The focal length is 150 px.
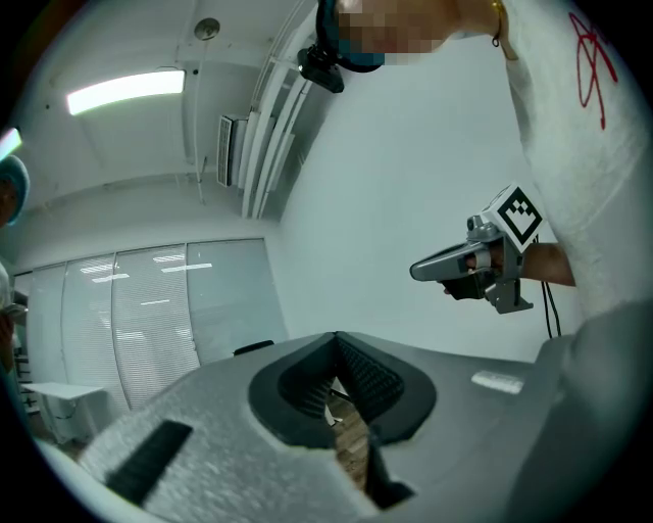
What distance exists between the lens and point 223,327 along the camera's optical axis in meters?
1.413

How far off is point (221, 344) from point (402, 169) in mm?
2081

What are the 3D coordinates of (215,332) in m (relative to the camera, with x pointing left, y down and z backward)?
(1.225, 0.784, -1.371)

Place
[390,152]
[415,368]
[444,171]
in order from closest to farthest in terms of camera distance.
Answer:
[415,368]
[444,171]
[390,152]

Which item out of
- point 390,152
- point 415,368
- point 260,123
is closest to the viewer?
point 415,368

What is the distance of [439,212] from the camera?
37.7 cm

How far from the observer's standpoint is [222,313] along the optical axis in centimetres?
144.5

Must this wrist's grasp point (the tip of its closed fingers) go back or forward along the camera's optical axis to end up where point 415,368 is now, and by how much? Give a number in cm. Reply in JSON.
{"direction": "back", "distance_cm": 5.5}

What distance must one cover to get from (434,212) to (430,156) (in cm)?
17.4

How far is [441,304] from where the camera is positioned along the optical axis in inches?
15.74

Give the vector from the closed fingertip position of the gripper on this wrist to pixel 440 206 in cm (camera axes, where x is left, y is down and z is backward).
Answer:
(-31.2, -20.7, -26.1)

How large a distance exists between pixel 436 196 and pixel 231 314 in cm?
191.6

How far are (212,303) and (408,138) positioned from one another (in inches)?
80.68

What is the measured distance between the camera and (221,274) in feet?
5.006

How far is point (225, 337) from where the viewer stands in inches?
54.88

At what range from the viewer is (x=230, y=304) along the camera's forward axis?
1489mm

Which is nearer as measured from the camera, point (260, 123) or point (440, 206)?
point (440, 206)

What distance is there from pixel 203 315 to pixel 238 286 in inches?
20.46

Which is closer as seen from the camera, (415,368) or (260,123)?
(415,368)

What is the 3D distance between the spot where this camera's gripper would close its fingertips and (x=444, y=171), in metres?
0.495

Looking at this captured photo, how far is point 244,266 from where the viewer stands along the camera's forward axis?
5.327 ft

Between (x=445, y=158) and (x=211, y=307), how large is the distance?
2.102 m

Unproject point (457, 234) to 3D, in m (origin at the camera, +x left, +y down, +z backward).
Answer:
(-0.349, -0.071, -0.341)

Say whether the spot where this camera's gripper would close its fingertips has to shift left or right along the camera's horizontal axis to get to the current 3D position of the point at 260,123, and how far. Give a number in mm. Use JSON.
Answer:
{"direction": "left", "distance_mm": 406}

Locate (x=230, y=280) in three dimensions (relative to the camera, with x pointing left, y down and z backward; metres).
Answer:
(1.094, 0.221, -1.542)

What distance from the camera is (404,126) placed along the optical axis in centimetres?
39.5
